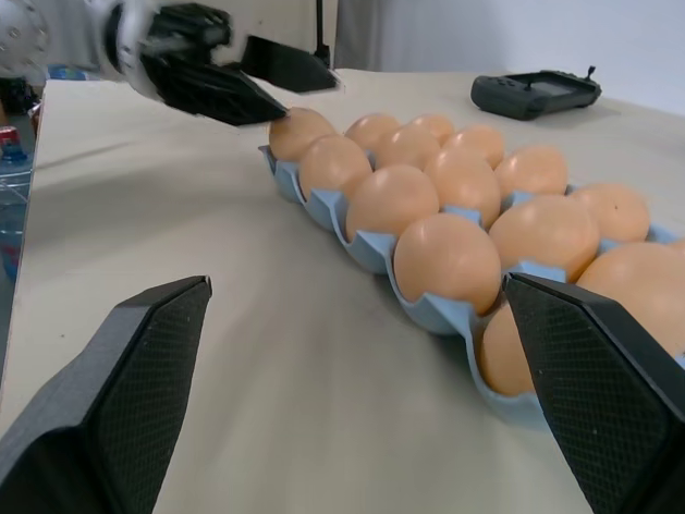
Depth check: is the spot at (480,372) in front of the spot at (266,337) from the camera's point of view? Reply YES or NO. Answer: YES
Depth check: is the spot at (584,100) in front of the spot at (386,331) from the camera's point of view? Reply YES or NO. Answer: NO
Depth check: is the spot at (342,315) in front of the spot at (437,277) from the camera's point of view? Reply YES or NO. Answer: NO
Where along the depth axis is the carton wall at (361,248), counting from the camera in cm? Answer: 20 cm
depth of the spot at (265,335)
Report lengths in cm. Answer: 18 cm
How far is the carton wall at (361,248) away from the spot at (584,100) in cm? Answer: 56 cm
